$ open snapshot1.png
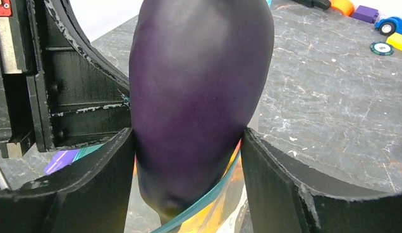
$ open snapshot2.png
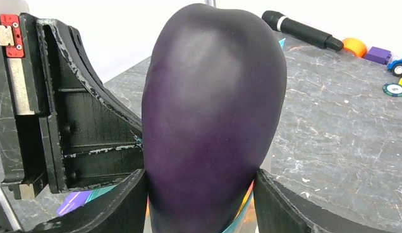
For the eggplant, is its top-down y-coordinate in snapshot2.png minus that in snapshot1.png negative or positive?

positive

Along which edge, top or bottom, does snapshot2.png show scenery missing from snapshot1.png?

top

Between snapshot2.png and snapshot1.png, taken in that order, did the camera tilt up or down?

down

